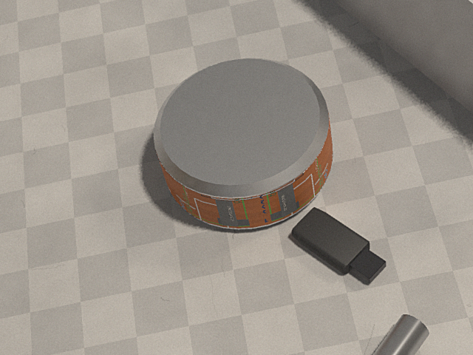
what depth is the surface at x=171, y=51 at
(Unit: cm) Answer: About 59.0 cm from the camera.
what depth is the surface at x=355, y=271 at
(Unit: cm) Answer: About 48.7 cm from the camera.
what depth is the can at pixel x=244, y=143 at
(Unit: cm) Answer: About 50.0 cm from the camera.
what depth is the plug at pixel x=338, y=245 at
(Unit: cm) Answer: About 49.2 cm from the camera.
